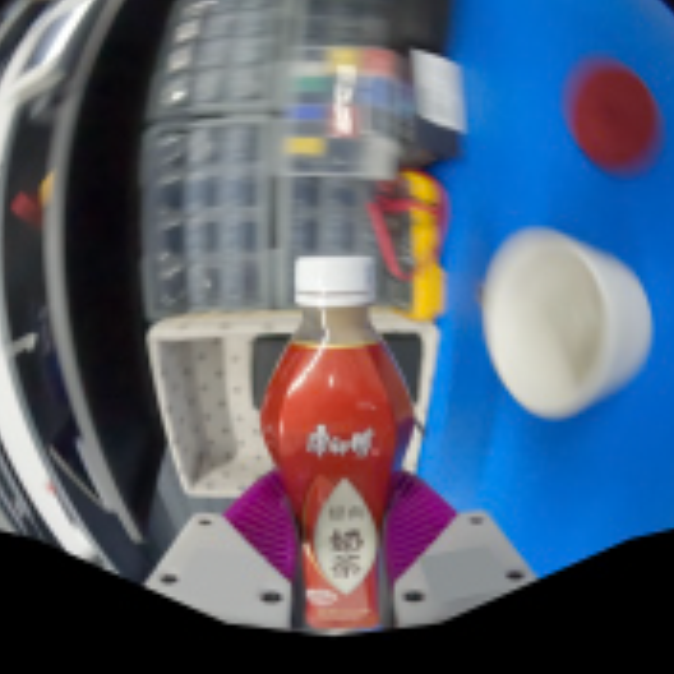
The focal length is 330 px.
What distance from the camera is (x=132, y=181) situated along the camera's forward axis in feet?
1.418

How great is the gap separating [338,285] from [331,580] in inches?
4.34

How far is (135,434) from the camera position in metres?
0.462

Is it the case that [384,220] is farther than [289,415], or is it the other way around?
[384,220]

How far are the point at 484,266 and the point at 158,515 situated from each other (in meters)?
0.930

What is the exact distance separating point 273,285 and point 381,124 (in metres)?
0.257

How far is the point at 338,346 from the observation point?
0.319ft

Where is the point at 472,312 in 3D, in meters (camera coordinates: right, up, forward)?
(0.146, 0.026, 0.338)

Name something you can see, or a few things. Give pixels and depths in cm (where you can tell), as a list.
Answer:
- flat red disc (614, 116)
- white cup (564, 319): 17.0 cm
- red-labelled bottle (338, 423): 9.4 cm
- bright blue table (652, 250)

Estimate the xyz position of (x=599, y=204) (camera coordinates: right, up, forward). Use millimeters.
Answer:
(181, 90, 161)

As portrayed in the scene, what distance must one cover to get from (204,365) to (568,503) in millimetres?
454

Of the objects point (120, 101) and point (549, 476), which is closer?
point (549, 476)

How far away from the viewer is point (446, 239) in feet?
1.251

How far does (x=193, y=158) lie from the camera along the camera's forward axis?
0.370 meters

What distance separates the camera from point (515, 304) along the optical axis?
0.180m

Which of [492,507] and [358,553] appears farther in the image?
[492,507]

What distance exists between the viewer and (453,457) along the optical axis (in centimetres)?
38.0

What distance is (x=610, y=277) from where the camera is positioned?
0.110 m
